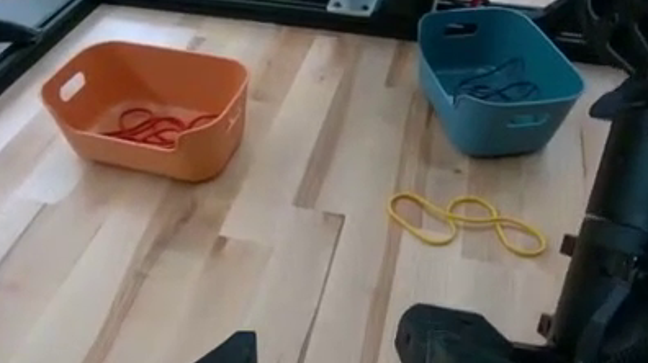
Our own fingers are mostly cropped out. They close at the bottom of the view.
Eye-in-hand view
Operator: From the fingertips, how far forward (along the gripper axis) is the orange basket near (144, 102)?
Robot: 16.1 inches
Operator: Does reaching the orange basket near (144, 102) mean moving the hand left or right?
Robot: Left
